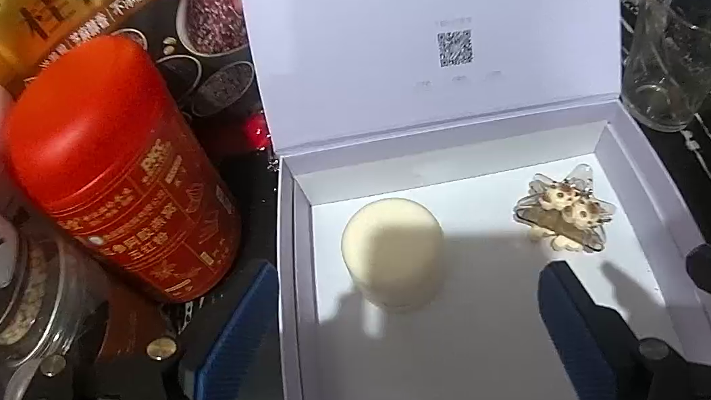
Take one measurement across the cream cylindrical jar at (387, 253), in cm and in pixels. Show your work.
Physical size ≈ 5.3 cm
Opposite edges: (341, 253), (445, 253)
Apparent size = 445 - 341 = 104 px
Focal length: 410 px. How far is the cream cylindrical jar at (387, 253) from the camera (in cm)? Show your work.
Distance from the camera = focal length × physical size / apparent size = 410 × 5.3 / 104 = 20.9 cm
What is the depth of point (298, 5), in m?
0.207
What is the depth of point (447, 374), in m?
0.204
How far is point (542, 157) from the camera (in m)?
0.283
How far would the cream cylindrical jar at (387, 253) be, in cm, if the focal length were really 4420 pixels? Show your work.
Distance from the camera = focal length × physical size / apparent size = 4420 × 5.3 / 104 = 225.2 cm
